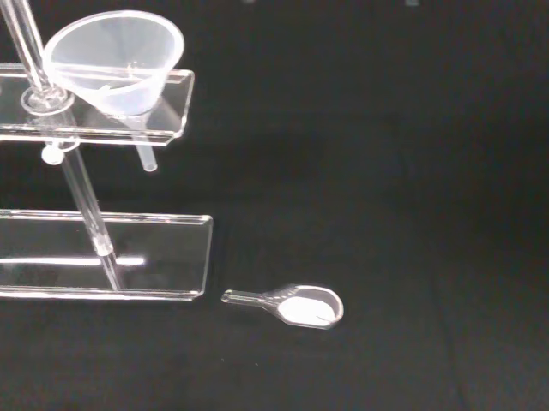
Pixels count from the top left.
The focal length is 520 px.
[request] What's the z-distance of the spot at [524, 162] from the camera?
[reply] 0.614 m
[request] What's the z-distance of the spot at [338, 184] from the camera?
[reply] 0.581 m
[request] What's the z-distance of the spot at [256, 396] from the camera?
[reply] 0.420 m
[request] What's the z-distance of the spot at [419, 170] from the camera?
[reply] 0.600 m
